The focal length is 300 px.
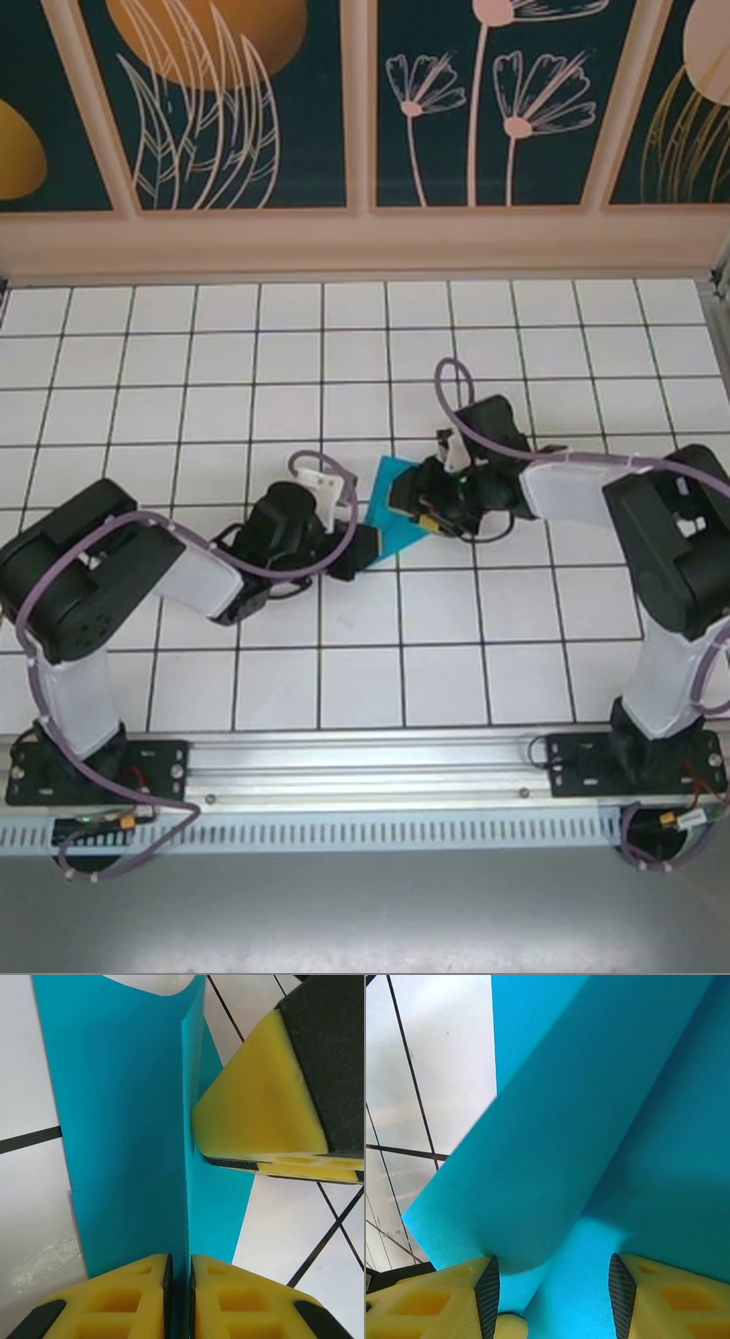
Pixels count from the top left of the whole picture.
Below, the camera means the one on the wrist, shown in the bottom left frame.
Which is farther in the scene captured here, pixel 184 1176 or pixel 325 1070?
pixel 184 1176

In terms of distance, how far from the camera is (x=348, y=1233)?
7.30 inches

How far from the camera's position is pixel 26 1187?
8.7 cm

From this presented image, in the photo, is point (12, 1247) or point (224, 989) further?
point (224, 989)

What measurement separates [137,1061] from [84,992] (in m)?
0.035

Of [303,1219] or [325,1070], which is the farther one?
[303,1219]

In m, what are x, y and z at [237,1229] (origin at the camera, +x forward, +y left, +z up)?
(0.130, -0.024, -0.031)

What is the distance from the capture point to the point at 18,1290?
0.255ft

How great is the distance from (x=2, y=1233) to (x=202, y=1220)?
2.75 inches

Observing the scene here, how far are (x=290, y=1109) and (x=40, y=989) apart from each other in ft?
0.349

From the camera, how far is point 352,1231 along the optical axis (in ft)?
0.621

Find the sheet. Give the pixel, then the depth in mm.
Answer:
[124, 1126], 114 mm

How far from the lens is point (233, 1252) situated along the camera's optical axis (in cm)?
12.4

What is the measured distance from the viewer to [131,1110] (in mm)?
118

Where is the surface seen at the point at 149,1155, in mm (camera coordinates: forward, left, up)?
(115, 13, 1)

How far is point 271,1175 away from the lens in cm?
15.4

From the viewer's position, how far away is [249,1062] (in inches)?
2.85
